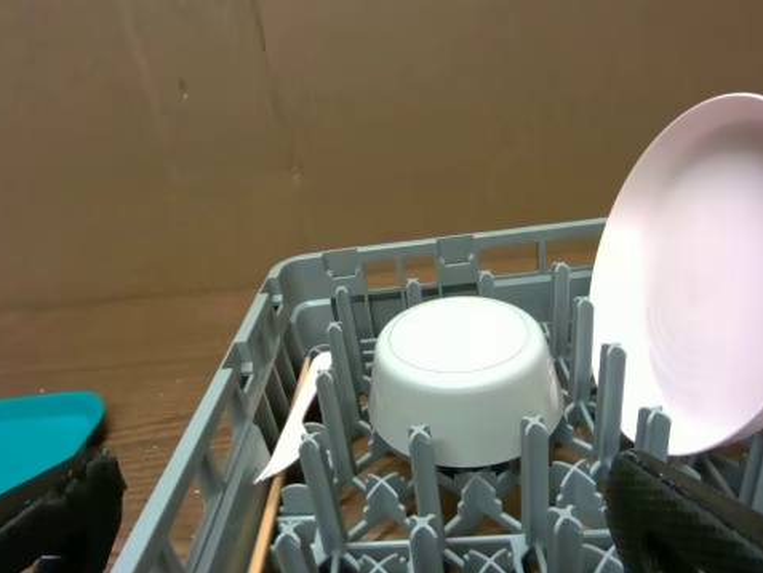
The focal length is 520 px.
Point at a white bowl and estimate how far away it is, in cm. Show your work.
Location: (461, 367)
Opposite edges: (371, 381), (555, 381)
Size in pixels = 555 - 371 = 184 px
Real size: about 10.2 cm
Distance = focal length * real size / size in pixels = 520 * 10.2 / 184 = 28.8 cm
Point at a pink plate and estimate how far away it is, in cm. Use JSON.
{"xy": [725, 271], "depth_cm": 26.2}
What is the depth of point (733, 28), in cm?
49.0
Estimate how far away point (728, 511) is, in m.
0.068
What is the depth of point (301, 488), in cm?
29.8
